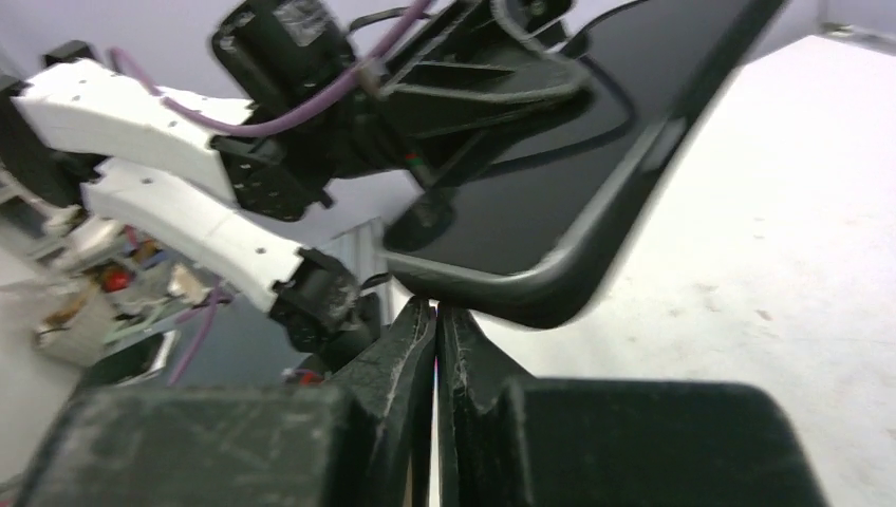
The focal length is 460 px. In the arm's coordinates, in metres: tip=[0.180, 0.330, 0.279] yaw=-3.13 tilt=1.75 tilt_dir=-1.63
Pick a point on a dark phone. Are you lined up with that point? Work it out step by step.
Dark phone: at (502, 247)
Spot straight below the gripper: (435, 308)
Gap right in the image ≈ 0.032 m
Gap up in the image ≈ -0.022 m (measured parallel to the ground, though from here the point appears above the landing spot)
Image right, in the arm's axes = (cos(yaw), sin(yaw)) = (cos(-3.13), sin(-3.13)) = (-1.000, -0.012)
Image up, in the arm's axes = (-sin(yaw), cos(yaw)) = (0.012, -1.000)
Move = gap right × image right + gap up × image up = 0.032 × (-1.000, -0.012) + (-0.022) × (0.012, -1.000) = (-0.032, 0.022) m
New position = tip + move = (0.180, 0.330) + (-0.032, 0.022) = (0.148, 0.352) m
Distance to move = √((-0.032)² + 0.022²) = 0.039 m
Lined up (within 0.02 m)? 0.039 ≥ 0.02, so no
